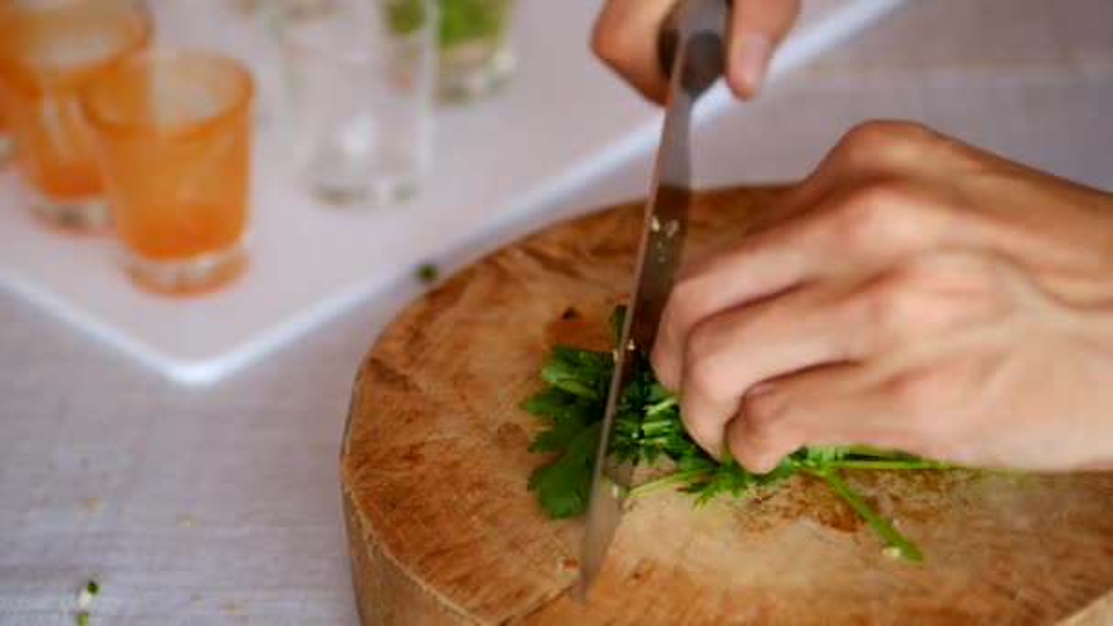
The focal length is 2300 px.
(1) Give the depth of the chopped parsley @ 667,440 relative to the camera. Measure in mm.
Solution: ~630 millimeters.
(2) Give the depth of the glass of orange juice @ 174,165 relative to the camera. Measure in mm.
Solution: ~768 millimeters.
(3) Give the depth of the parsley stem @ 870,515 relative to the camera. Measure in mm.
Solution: ~615 millimeters.
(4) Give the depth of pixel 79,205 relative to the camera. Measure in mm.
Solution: ~833 millimeters.
